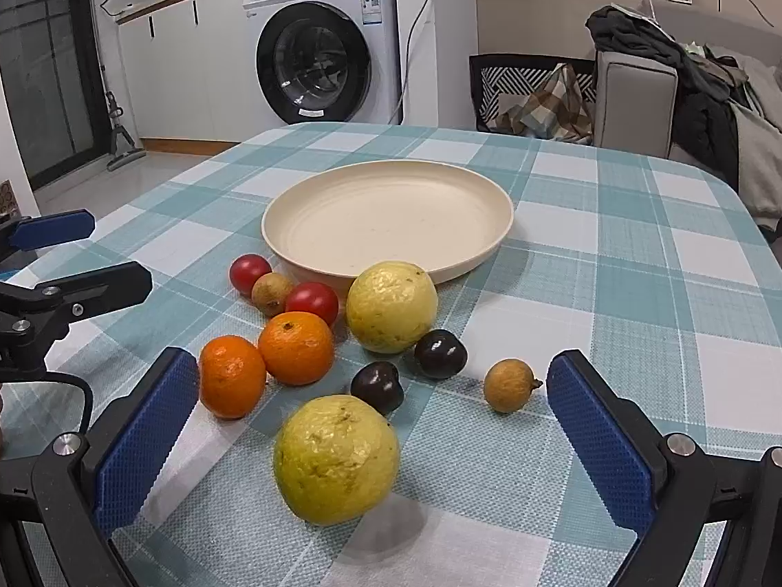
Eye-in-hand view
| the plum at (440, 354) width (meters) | 0.029 |
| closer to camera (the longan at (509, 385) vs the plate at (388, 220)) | longan |
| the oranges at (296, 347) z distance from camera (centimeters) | 20.7 |
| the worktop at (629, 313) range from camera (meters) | 0.247 |
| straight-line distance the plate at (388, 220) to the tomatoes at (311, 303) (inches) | 6.1 |
